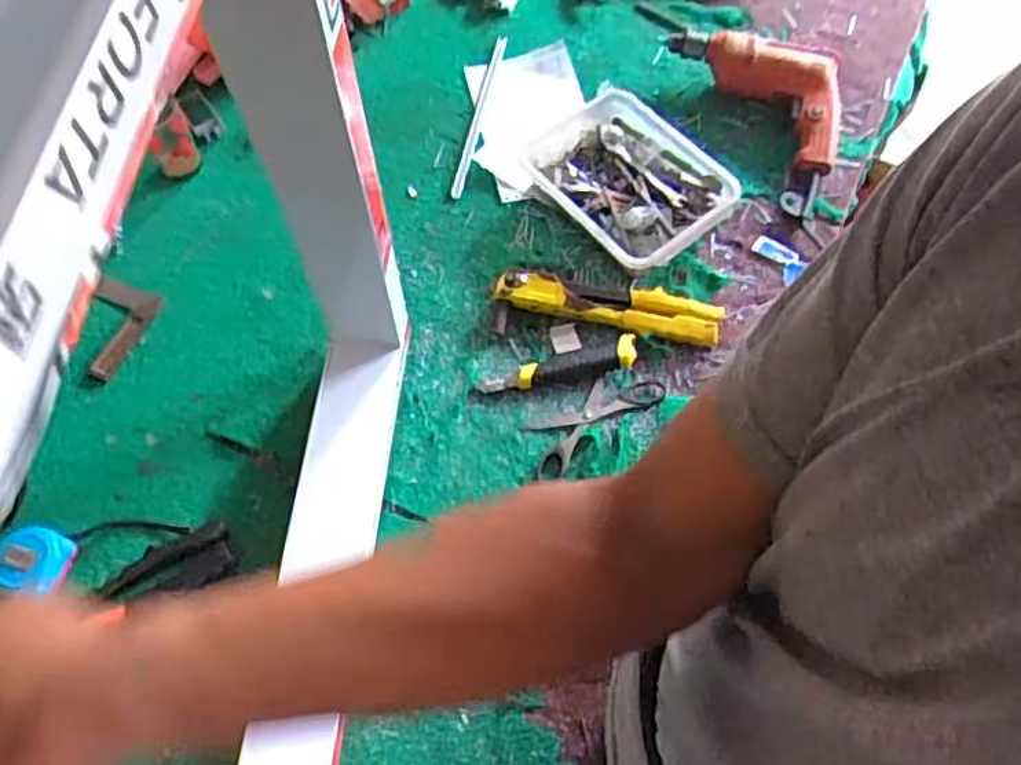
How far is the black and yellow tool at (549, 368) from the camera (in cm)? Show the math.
Edge pixels: (476, 392), (636, 343)
Actual span across the line of sight ~ 17.7 cm
Span in pixels = sqrt((636 - 476)**2 + (392 - 343)**2) = 167 px
Focal length ~ 800 px
Distance from the camera = focal length * actual span / span in pixels = 800 * 17.7 / 167 = 84.8 cm
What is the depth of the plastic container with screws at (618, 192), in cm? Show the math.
Edge pixels: (565, 118), (699, 238)
Actual span across the line of sight ~ 21.0 cm
Span in pixels = sqrt((699 - 565)**2 + (238 - 118)**2) = 180 px
Distance from the camera = focal length * actual span / span in pixels = 800 * 21.0 / 180 = 93.3 cm
